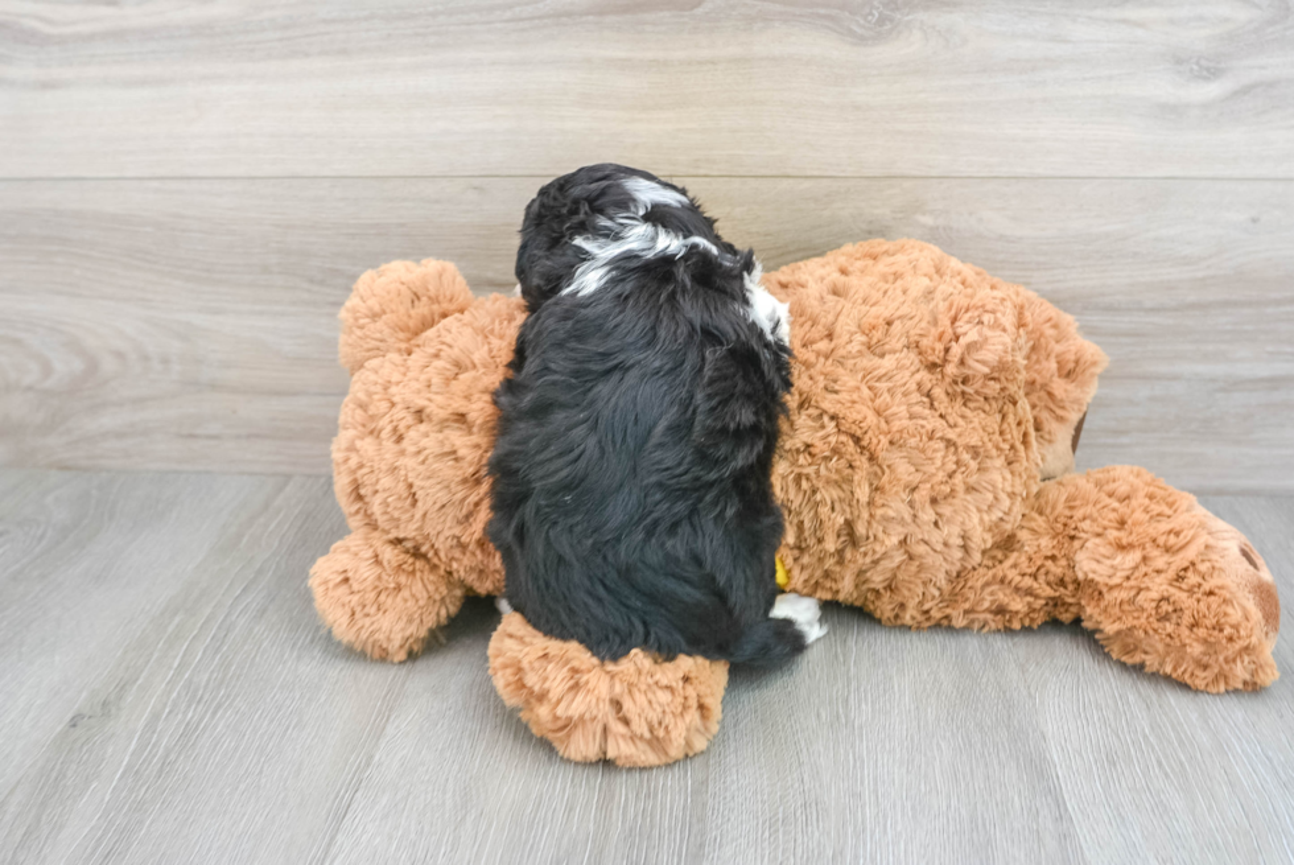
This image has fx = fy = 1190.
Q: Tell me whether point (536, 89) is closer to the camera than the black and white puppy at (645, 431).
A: No
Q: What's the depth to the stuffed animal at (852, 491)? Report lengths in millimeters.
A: 658 millimeters
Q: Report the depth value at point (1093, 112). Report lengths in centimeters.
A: 75.6 centimeters
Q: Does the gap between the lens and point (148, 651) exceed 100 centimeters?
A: No
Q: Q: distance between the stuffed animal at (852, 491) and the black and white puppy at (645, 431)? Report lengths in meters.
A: 0.130 meters
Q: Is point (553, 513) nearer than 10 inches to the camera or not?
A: No
